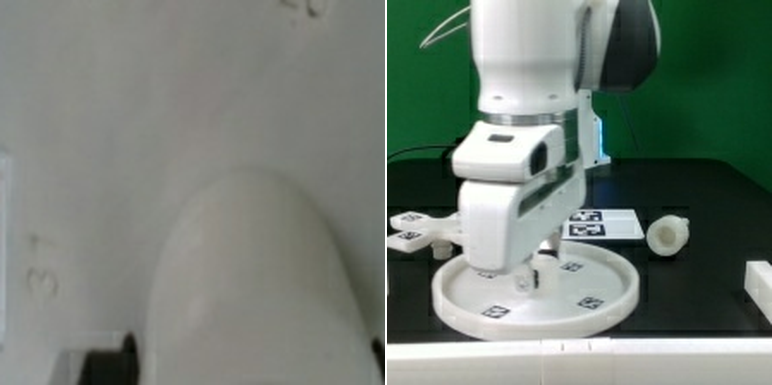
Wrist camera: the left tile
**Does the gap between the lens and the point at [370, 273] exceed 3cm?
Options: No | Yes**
Yes

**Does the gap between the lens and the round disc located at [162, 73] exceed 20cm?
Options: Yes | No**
No

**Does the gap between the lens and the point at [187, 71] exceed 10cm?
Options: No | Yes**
No

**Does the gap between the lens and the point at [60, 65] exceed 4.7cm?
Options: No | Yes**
Yes

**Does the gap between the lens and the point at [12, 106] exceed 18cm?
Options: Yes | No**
No

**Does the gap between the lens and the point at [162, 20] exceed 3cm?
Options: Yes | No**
Yes

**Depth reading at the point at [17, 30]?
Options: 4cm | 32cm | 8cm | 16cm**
8cm

